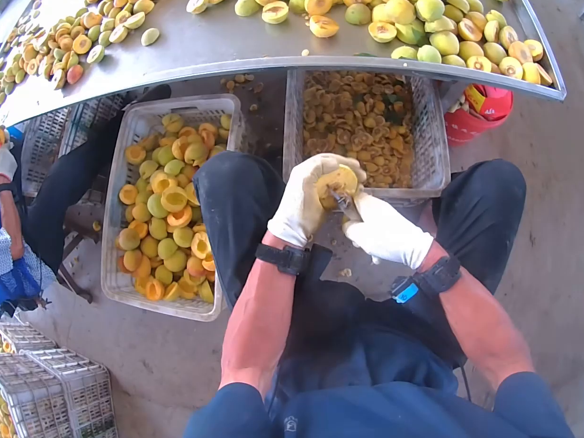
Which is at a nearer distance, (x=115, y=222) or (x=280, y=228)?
(x=280, y=228)

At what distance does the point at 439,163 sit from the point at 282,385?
1.770 ft

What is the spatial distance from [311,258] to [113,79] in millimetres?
631

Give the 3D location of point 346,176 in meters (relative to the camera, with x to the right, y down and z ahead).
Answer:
(0.076, -0.059, 0.401)

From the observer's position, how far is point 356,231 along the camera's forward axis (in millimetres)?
380

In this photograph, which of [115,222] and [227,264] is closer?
[227,264]

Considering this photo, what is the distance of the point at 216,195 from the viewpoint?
0.39 m

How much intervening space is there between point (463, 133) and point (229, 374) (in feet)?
2.60

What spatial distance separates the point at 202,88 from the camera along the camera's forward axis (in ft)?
3.16

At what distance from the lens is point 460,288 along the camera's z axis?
30.6 centimetres

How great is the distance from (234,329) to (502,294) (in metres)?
0.85

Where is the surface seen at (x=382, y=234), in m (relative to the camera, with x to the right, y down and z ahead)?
(0.114, 0.021, 0.359)

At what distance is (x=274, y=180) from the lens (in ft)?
1.47

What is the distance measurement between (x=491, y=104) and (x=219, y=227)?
653mm

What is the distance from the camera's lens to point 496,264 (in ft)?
1.16

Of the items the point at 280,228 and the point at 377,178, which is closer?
the point at 280,228

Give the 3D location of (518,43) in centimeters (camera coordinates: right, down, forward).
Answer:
(47.4, -36.7, 38.7)

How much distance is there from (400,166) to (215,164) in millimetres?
557

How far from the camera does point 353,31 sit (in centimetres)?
49.1

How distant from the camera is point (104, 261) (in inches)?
25.15

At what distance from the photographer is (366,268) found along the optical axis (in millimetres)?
820
